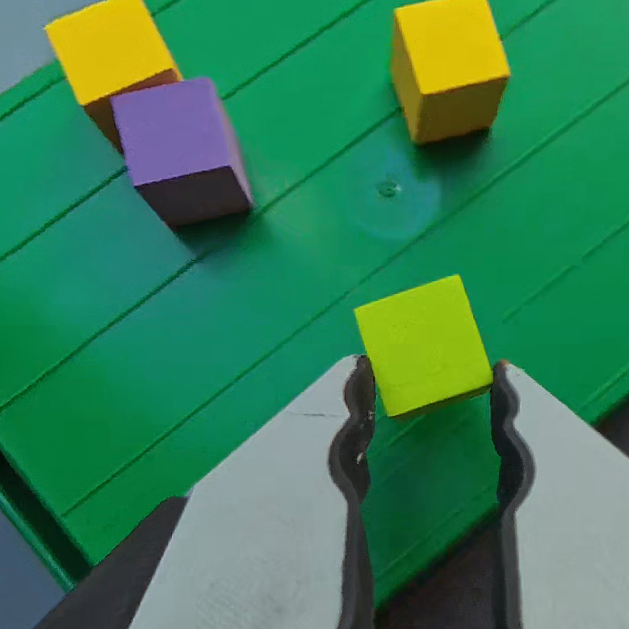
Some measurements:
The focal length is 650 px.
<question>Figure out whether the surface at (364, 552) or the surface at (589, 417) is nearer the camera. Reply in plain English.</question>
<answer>The surface at (589, 417) and the surface at (364, 552) differ in depth, and the closer of them is the surface at (364, 552).</answer>
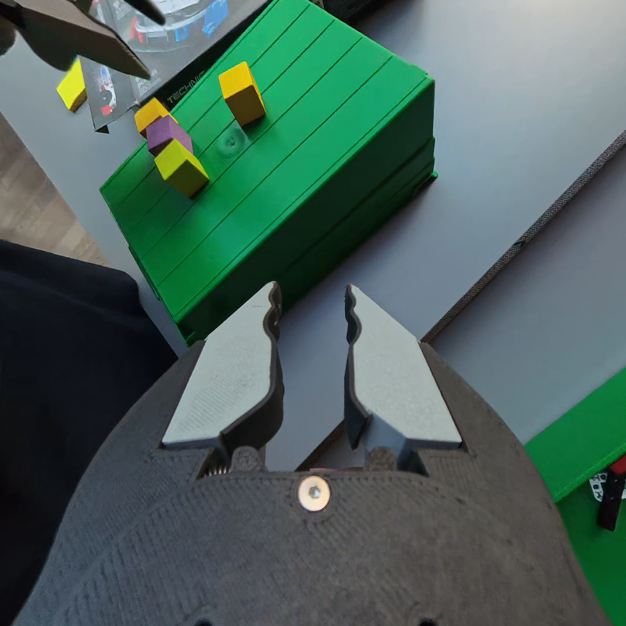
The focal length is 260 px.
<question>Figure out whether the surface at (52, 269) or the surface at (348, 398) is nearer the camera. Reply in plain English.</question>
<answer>The surface at (348, 398) and the surface at (52, 269) differ in depth, and the closer of them is the surface at (348, 398).</answer>
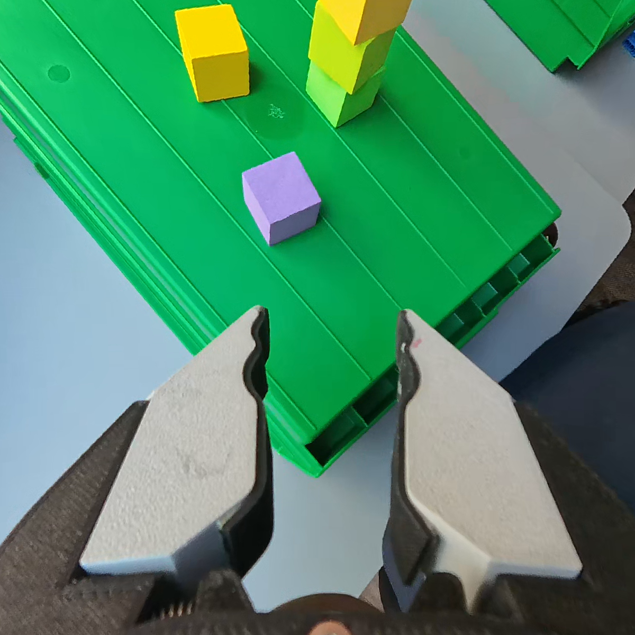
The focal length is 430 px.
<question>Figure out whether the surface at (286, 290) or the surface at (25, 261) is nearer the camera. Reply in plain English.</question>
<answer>The surface at (25, 261) and the surface at (286, 290) differ in depth, and the closer of them is the surface at (286, 290).</answer>
